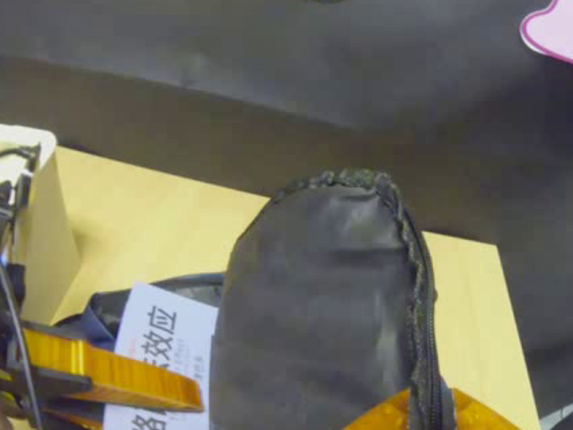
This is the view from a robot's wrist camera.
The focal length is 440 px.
the spot at pixel (x=569, y=193) distance from lens ... 55.3 cm
farther from viewpoint the spot at pixel (x=259, y=423) vs the spot at pixel (x=448, y=90) ... The spot at pixel (x=448, y=90)
the spot at pixel (x=522, y=132) or the spot at pixel (x=326, y=142) farther away ... The spot at pixel (x=326, y=142)
camera proximity the spot at pixel (x=415, y=84) vs the spot at pixel (x=480, y=38) ... The spot at pixel (x=480, y=38)
est. distance the spot at pixel (x=569, y=193) to the spot at pixel (x=259, y=423) ... 59.8 cm
point-to-point distance the spot at pixel (x=448, y=90)–the spot at pixel (x=480, y=38) ... 9.0 cm
